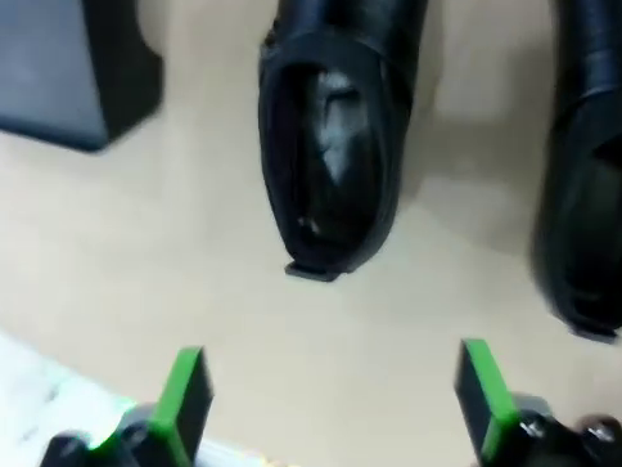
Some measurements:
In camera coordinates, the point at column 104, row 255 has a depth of 17 inches.
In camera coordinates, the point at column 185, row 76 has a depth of 12 inches.
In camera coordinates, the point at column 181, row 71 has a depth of 12 inches.
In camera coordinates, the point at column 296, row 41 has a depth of 7 inches.
